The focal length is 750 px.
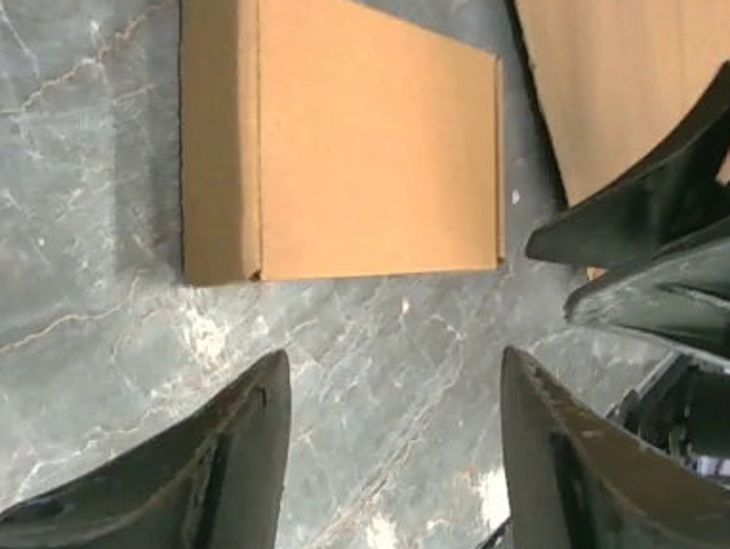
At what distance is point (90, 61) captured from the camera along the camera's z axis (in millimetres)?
188

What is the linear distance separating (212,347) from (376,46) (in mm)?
104

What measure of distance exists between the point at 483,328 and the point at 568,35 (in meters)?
0.169

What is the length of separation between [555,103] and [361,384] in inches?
7.55

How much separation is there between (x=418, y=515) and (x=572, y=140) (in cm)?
21.2

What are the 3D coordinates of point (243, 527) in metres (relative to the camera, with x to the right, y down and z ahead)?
(-0.019, 0.039, 0.118)

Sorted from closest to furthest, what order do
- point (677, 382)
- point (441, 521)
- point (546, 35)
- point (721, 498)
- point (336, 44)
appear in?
point (721, 498), point (336, 44), point (441, 521), point (546, 35), point (677, 382)

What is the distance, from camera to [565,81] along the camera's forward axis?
385mm

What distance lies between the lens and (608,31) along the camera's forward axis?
431 millimetres

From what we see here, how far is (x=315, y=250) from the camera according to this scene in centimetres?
21.3

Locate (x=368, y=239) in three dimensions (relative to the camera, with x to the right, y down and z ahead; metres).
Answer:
(0.001, -0.011, 0.231)

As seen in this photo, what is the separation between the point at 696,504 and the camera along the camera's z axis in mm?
71

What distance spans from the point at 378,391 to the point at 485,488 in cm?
9.6

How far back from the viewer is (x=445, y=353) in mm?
311

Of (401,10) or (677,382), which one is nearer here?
(401,10)

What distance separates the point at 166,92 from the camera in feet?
0.671

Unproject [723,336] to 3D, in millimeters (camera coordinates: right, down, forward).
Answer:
(145, 25, 294)

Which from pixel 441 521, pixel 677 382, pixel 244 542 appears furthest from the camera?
pixel 677 382

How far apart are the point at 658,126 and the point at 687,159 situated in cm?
20.9

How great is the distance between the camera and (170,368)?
20.9 centimetres

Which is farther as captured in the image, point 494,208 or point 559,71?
point 559,71

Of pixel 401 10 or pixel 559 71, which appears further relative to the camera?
pixel 559 71

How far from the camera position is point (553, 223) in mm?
318
